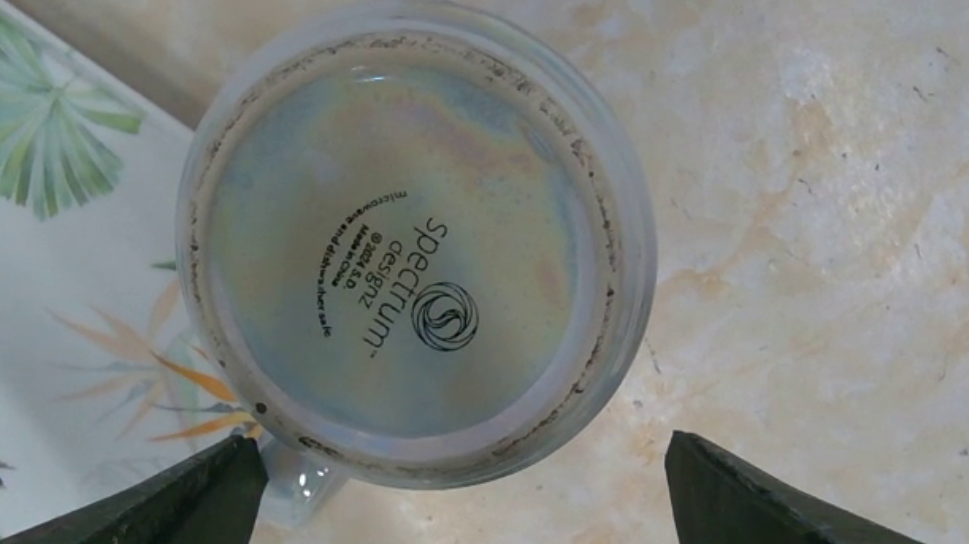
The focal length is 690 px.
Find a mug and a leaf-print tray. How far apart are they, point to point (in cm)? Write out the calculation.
Mug: pixel (417, 254), depth ≈ 11.7 cm
Leaf-print tray: pixel (16, 387), depth ≈ 26.4 cm
Gap in the image plane ≈ 17.3 cm
Depth gap = 26.4 − 11.7 = 14.7 cm
Distance = √(gap in the image plane² + depth gap²) = √(17.3² + 14.7²) = 22.7 cm
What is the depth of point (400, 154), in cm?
11.2
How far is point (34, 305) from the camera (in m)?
0.253
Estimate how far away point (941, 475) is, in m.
0.231
